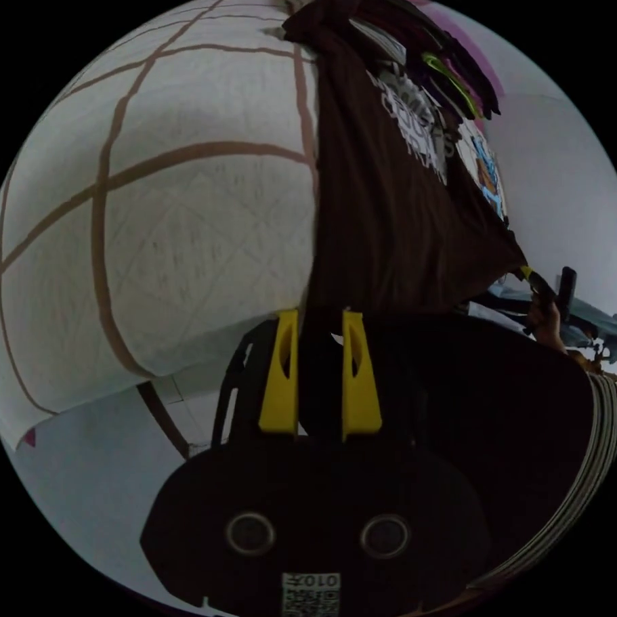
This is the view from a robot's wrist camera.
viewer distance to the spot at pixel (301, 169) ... 14 centimeters
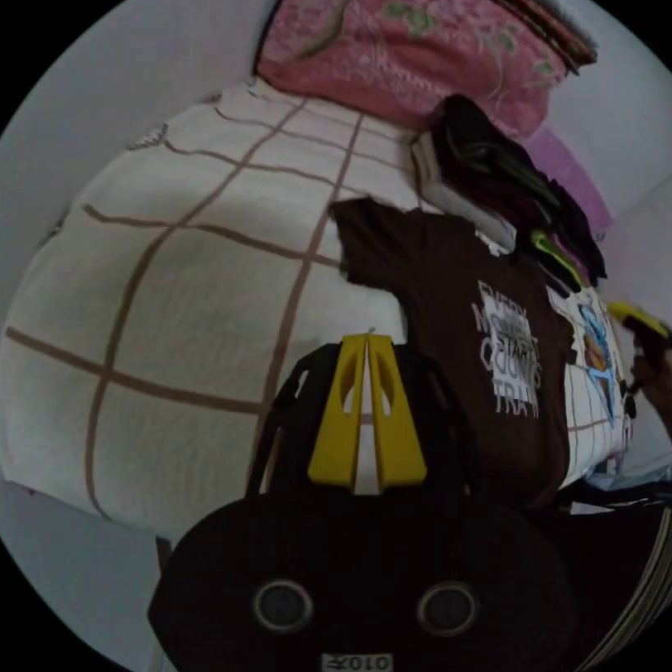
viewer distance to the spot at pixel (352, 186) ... 43 centimeters
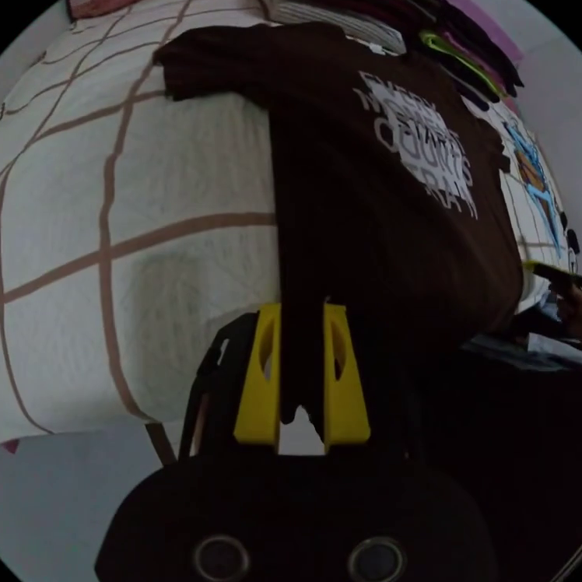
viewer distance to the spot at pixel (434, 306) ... 25 centimeters
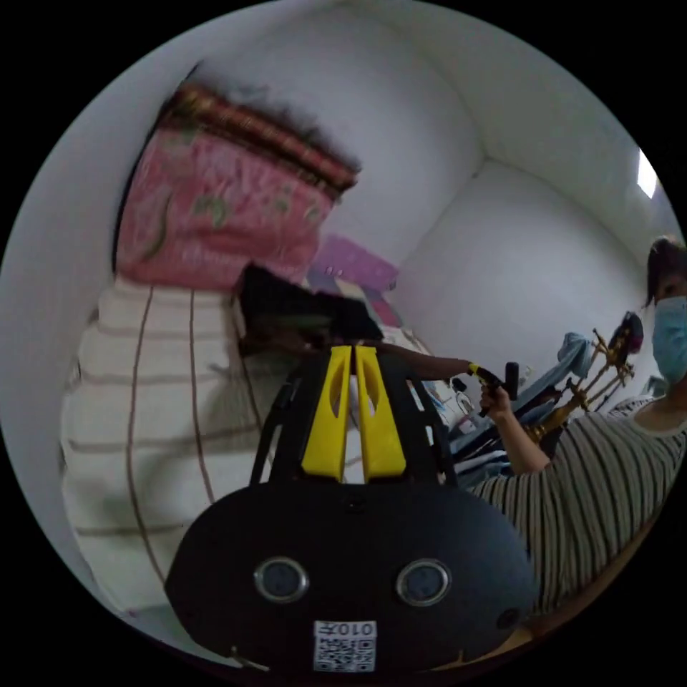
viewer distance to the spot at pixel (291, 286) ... 94 centimeters
